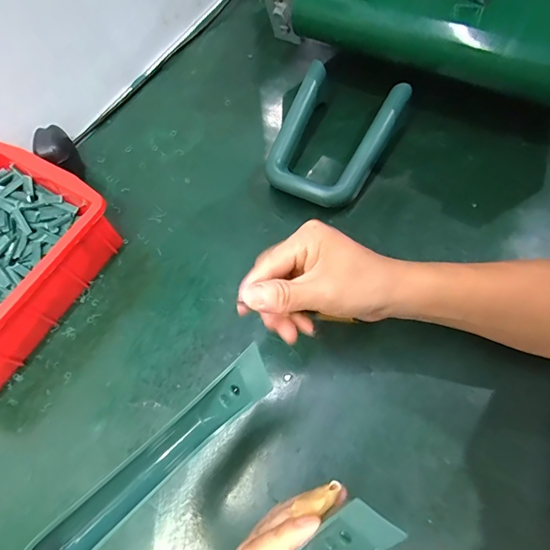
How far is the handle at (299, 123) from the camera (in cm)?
41.1
